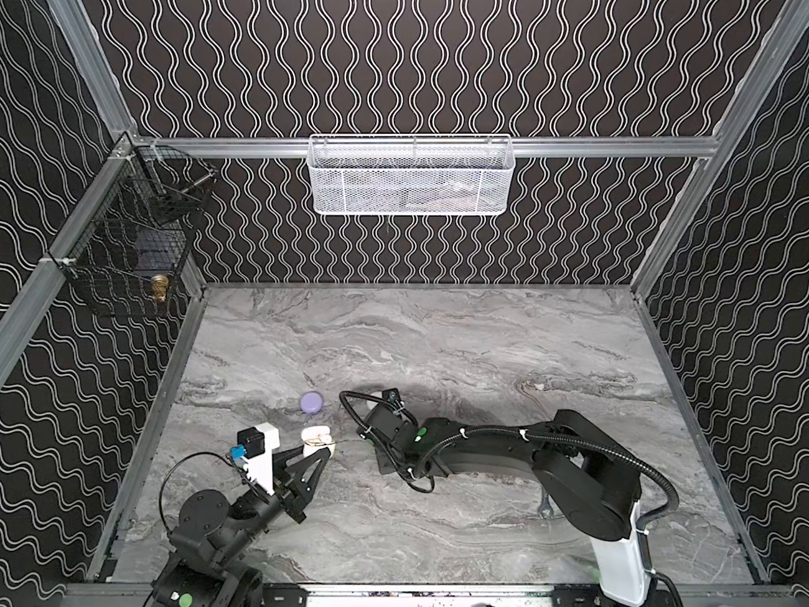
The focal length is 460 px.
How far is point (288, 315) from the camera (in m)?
1.17
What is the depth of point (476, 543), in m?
0.83
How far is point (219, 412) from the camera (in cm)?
99.7
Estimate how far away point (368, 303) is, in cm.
119.6
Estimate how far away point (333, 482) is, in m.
0.91
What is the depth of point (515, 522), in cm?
85.6
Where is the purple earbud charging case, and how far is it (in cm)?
(312, 403), 100.4 cm
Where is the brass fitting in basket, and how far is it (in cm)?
(159, 282), 83.1 cm
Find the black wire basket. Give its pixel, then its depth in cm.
(127, 252), 95.8 cm
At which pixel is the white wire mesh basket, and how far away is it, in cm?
(381, 175), 103.8 cm
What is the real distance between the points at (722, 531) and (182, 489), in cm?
100.9
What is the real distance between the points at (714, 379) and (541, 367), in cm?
34.7
